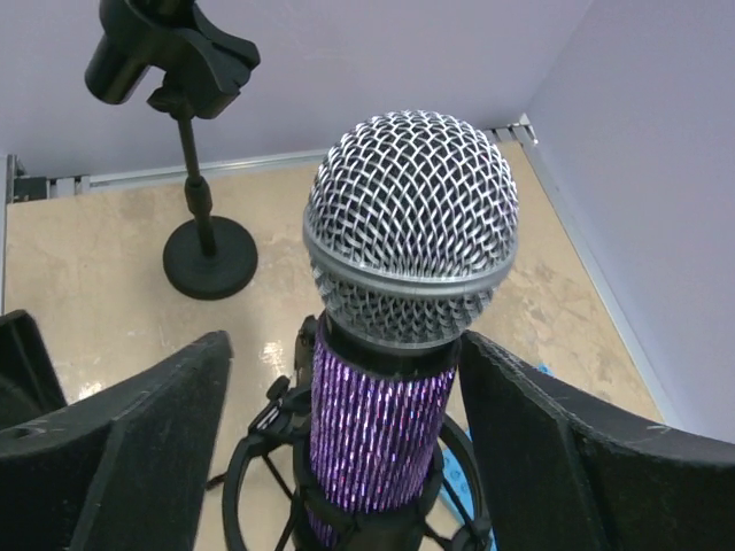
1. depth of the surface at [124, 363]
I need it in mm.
Approximately 519 millimeters.
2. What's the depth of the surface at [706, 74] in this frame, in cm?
Approximately 52.5 centimeters.
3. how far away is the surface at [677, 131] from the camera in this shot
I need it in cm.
Approximately 56.6 centimeters.
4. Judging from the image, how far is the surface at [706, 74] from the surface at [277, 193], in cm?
Approximately 49.5 centimeters.
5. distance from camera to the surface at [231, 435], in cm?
Approximately 50.4 centimeters.
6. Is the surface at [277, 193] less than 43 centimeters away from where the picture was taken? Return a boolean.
False
